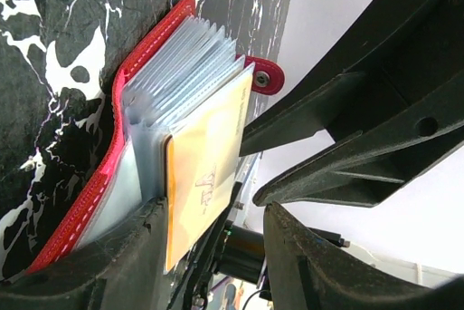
jaw tip to the red card holder at pixel (158, 34) distance (mm):
68
